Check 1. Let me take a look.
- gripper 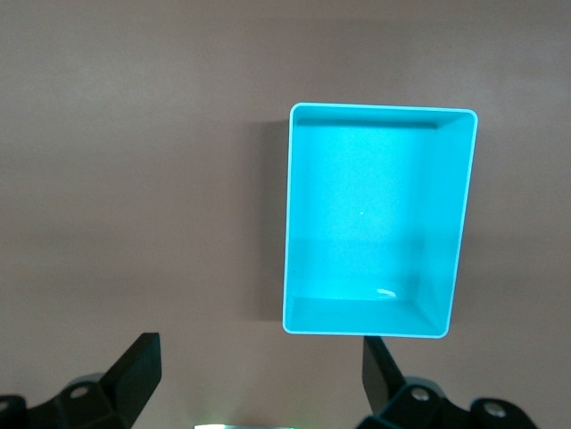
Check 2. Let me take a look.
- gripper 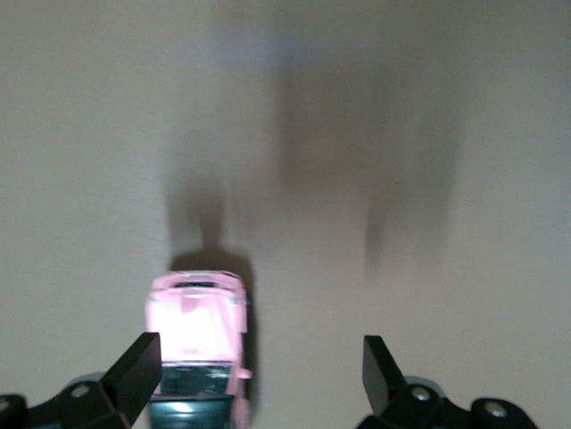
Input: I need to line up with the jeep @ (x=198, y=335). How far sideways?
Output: 3.6 centimeters left
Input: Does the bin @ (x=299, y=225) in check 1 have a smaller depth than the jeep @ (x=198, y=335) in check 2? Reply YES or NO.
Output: NO
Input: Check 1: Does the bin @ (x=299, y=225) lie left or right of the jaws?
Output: right
